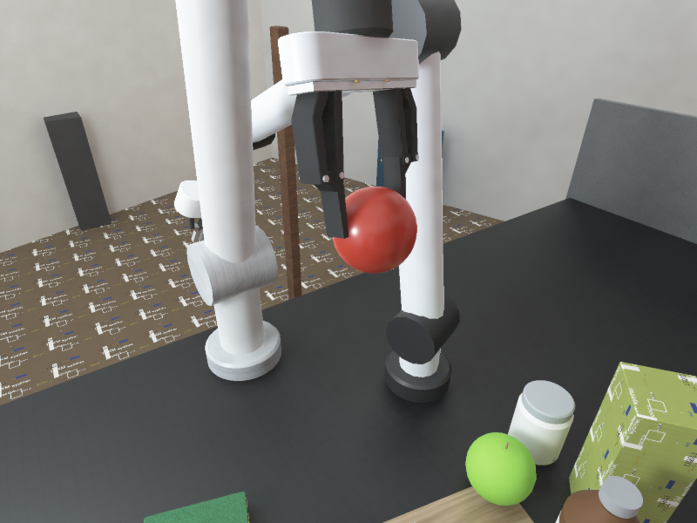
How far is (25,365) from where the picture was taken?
1.86 meters

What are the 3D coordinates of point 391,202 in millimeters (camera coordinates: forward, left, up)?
(325, -31, 43)

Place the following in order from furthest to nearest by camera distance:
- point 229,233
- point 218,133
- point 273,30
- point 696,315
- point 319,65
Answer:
point 273,30 > point 696,315 > point 229,233 > point 218,133 > point 319,65

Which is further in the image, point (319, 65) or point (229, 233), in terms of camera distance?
point (229, 233)

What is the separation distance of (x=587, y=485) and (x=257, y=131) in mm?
649

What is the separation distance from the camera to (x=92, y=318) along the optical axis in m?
2.13

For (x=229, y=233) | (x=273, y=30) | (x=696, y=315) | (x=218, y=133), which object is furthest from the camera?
(x=273, y=30)

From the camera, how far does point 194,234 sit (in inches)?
35.71

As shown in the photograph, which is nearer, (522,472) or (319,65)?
(319,65)

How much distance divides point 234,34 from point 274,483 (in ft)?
1.71

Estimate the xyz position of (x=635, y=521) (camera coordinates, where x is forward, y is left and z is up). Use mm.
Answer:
(383, -246, -223)

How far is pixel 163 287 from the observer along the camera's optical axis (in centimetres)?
236.3

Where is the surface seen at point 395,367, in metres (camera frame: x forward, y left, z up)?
(0.690, -0.072, -0.163)

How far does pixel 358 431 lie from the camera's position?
24.84 inches

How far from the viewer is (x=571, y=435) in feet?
2.06

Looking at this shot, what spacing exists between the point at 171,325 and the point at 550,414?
74.46 inches

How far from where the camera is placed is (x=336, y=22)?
0.939ft

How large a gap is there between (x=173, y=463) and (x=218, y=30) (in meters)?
0.52

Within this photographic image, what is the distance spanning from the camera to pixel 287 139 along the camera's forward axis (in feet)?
5.27

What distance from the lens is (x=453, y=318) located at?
0.65 metres

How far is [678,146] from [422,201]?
0.93 m

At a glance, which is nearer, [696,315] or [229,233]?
[229,233]

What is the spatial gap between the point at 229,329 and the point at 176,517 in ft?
0.85
